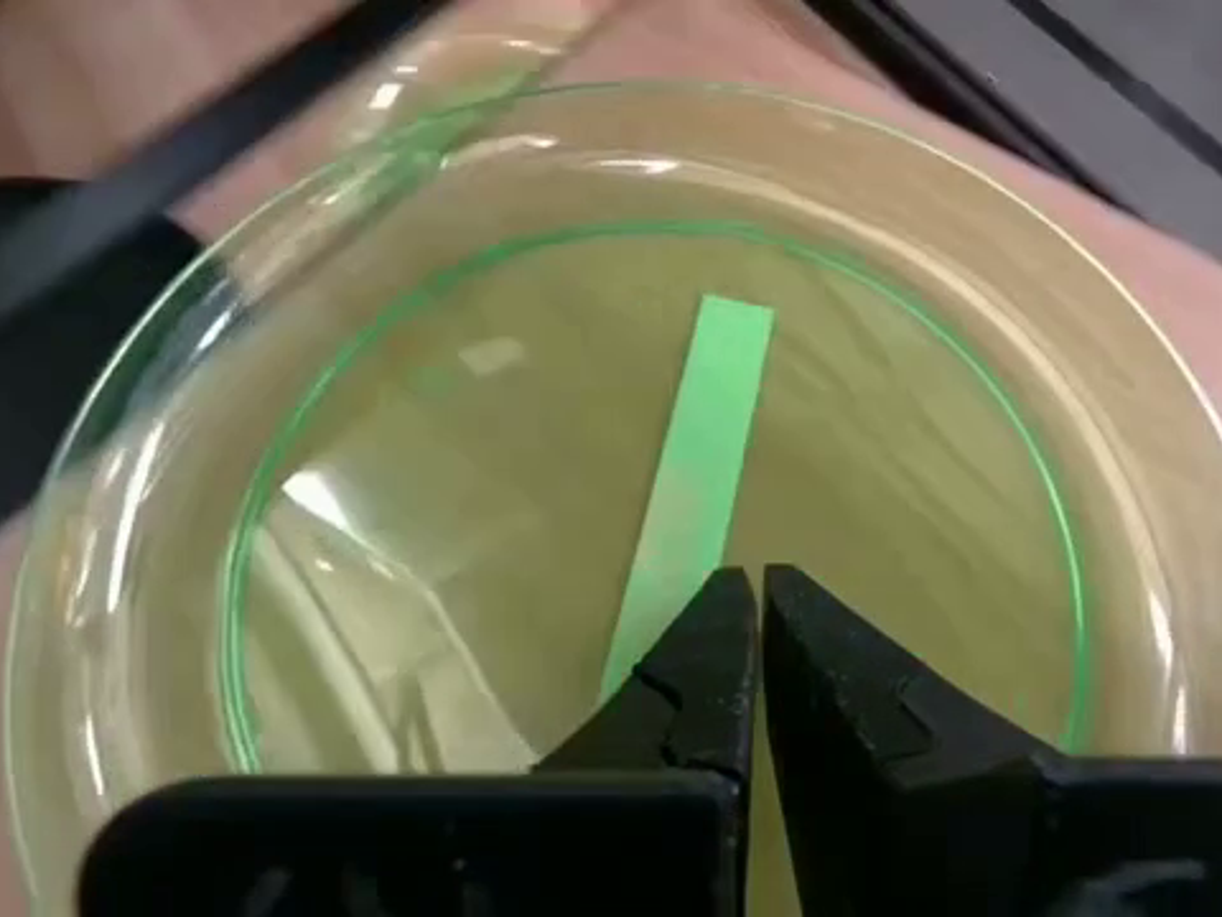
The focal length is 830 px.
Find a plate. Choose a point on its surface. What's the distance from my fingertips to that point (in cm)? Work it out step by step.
Where the fingertips would meet: at (758, 601), depth ~ 10.9 cm
Plate: at (497, 485), depth ~ 12.1 cm
Ahead = object depth - fingertip depth = 12.1 - 10.9 = 1.2 cm
Right of the fingertips ~ -3.7 cm
Down from the fingertips ~ -1.5 cm
Distance = sqrt(ahead**2 + right**2 + down**2) = sqrt(1.2**2 + (-3.7)**2 + (-1.5)**2) = 4.2 cm
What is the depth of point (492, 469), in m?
0.12
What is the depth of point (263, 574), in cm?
11.4
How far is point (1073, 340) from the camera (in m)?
0.13
